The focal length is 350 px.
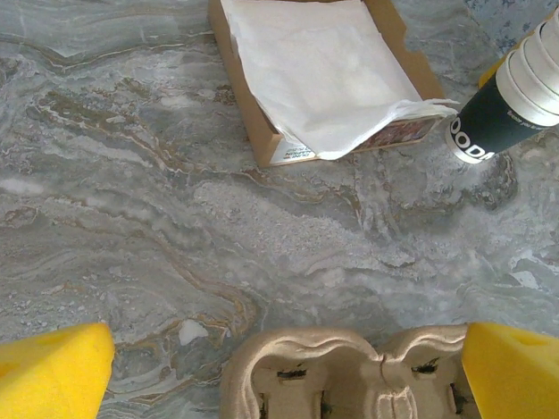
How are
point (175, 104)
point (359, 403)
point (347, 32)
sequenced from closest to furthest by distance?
point (359, 403) < point (175, 104) < point (347, 32)

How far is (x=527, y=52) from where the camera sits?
1.082 feet

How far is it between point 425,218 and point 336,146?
176 mm

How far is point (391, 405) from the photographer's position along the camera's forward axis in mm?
224

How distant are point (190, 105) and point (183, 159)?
63mm

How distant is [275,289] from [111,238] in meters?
0.142

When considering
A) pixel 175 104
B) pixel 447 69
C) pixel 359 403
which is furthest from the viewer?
pixel 447 69

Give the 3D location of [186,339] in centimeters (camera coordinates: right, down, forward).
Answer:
(-7.2, 10.0, 26.9)

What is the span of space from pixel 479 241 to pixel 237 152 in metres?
0.284

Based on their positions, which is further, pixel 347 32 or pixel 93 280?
pixel 347 32

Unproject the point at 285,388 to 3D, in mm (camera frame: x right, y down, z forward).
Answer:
(4, 127, 247)

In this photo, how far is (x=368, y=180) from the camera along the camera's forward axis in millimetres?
379

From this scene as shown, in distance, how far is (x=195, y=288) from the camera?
0.939 feet

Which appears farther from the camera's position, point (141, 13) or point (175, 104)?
point (141, 13)

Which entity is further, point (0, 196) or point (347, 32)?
point (347, 32)

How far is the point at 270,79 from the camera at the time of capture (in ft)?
1.176

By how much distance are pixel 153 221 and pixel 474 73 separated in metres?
0.498

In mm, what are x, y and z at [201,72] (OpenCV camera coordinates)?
(-83, -146, 374)

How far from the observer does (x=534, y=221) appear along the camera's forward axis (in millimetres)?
427

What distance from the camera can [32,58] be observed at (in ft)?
1.072

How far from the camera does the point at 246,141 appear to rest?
1.168 ft

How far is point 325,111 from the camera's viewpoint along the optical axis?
0.361 m

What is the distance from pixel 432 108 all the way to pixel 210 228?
0.762 feet
